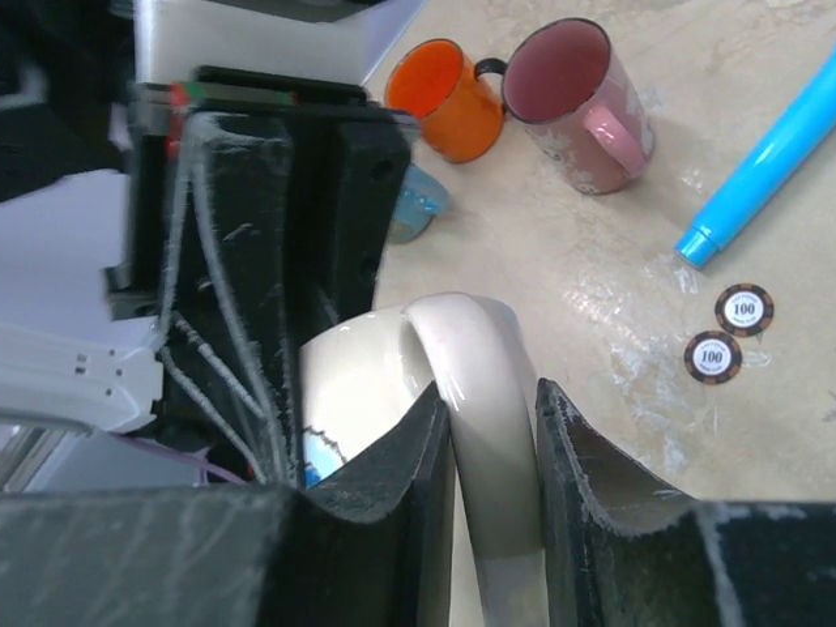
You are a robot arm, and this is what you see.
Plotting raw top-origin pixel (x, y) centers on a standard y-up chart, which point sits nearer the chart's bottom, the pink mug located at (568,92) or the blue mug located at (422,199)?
the pink mug
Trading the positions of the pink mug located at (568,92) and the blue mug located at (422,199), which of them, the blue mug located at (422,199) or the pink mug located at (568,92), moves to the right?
the blue mug
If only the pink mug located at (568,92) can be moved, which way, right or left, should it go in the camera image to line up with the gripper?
left
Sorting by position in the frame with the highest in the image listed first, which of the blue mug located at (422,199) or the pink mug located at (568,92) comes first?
the pink mug
